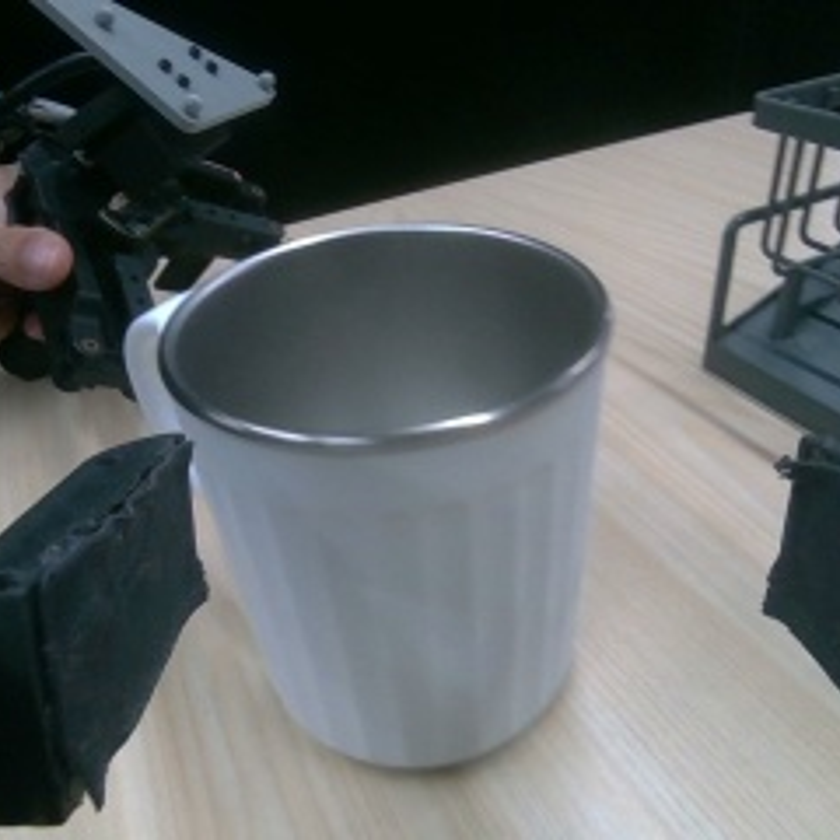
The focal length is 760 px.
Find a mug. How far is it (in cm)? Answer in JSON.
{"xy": [404, 509], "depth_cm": 12.7}
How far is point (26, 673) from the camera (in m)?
0.07
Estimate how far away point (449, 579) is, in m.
0.14
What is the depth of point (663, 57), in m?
1.31
